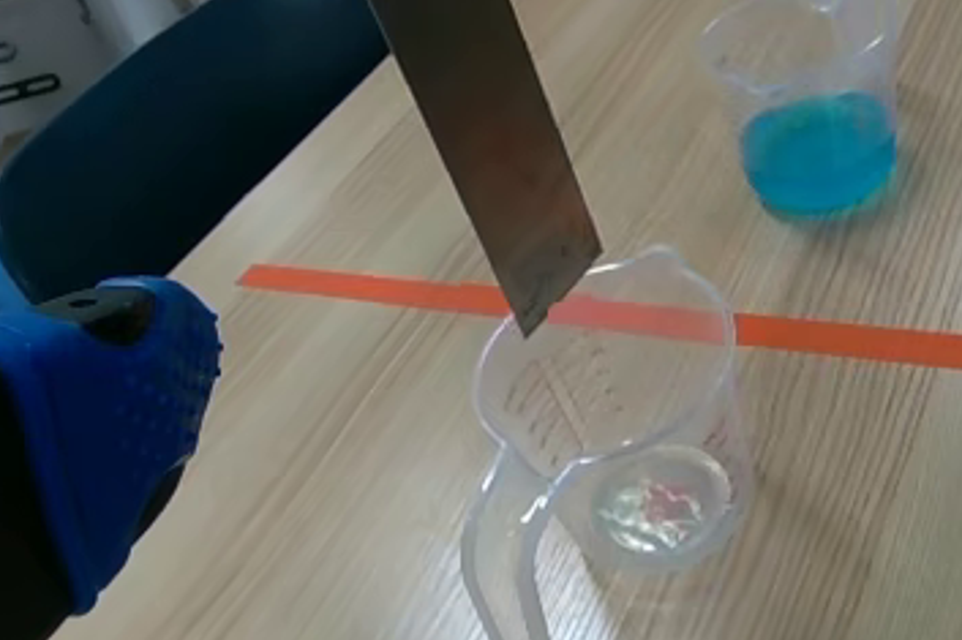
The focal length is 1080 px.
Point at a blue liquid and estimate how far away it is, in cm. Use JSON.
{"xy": [816, 156], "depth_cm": 50.6}
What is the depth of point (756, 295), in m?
0.499
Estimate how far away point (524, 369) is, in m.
0.403
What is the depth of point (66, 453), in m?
0.091
